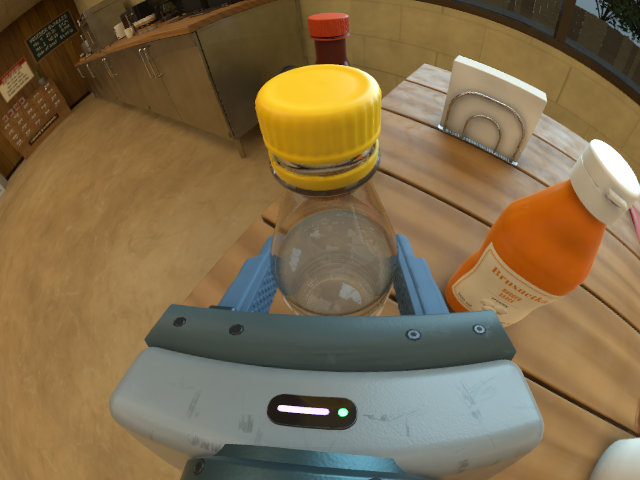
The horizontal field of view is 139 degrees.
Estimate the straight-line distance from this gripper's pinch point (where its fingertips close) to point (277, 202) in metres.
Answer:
0.19

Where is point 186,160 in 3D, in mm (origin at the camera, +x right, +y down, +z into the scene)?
(-923, -550, 1610)

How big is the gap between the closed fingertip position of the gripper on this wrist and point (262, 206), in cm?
120.7

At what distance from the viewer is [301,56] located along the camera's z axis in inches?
55.27

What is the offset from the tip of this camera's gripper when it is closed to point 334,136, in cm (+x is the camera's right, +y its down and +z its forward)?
(-0.8, -2.7, -11.1)

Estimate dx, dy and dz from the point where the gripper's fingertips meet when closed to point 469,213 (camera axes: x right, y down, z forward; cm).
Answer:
(18.2, -4.0, 13.9)

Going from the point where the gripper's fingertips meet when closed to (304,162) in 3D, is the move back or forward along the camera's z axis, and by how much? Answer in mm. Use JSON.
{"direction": "back", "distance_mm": 105}

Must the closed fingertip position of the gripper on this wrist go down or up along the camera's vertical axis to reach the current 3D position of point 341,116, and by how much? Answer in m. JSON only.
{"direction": "up", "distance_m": 0.030}

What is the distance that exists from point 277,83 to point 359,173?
0.104 ft

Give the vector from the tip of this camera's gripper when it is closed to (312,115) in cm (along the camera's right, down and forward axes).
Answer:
(-1.2, -3.0, -11.5)

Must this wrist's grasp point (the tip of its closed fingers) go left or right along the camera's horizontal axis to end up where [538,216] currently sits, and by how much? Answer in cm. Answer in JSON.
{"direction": "right", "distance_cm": 11.6}

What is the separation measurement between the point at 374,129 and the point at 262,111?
26 millimetres

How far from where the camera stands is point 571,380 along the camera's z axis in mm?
173

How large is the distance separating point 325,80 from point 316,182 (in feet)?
0.09

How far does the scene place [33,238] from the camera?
149.8cm

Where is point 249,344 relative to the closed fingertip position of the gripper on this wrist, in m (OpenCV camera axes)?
(-0.030, 0.023, -0.097)

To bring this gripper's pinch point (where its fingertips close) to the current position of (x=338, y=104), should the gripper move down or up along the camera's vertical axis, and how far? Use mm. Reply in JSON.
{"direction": "up", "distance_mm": 33}

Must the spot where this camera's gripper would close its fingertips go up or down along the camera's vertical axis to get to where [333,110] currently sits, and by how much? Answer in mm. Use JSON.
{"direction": "up", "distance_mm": 31}

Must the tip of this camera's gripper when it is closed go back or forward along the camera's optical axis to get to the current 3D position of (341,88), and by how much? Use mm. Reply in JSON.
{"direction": "back", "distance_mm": 110}

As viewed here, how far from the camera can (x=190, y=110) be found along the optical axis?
138.8cm
